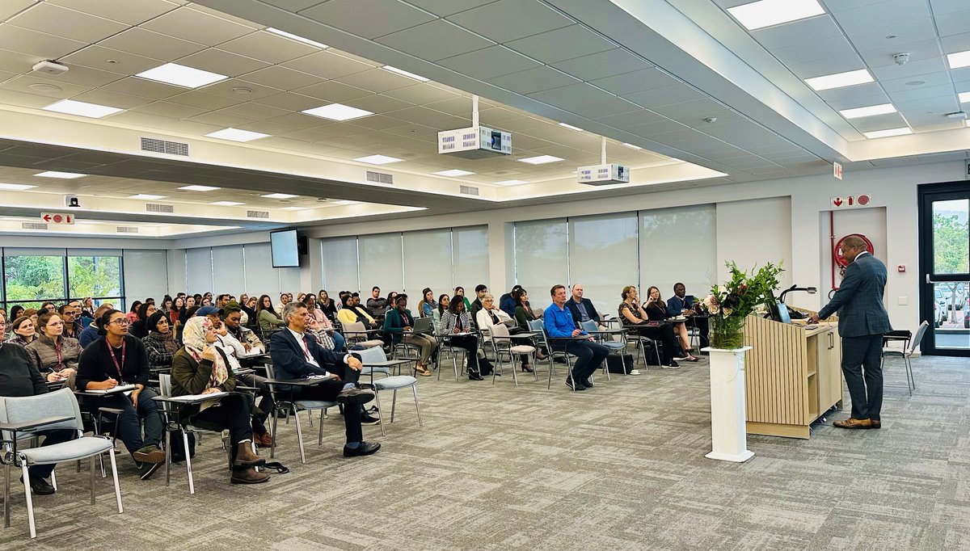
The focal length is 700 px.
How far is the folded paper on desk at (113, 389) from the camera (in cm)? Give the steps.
Edge pixels: (86, 392), (135, 387)
Physical span ~ 38.1 cm
Span in the image = sqrt((135 - 86)**2 + (392 - 387)**2) = 49 px
Depth = focal length * physical span / span in the image = 700 * 38.1 / 49 = 544.3 cm
